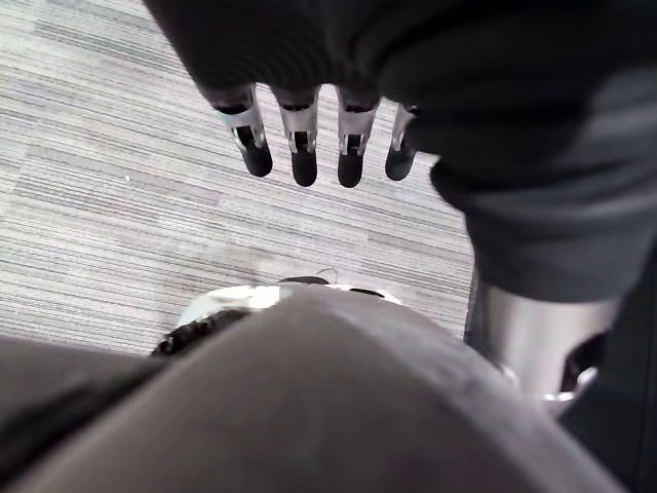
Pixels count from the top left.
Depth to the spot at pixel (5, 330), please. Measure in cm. The depth is 49.0 centimeters.
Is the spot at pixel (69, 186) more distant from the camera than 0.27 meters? yes
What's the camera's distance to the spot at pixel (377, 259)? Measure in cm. 63.6 centimeters or so.
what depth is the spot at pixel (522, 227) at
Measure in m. Roughly 0.061 meters from the viewpoint.
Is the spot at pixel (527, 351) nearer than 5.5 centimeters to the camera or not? no
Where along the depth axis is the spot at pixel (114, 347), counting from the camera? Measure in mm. Depth: 520 millimeters.
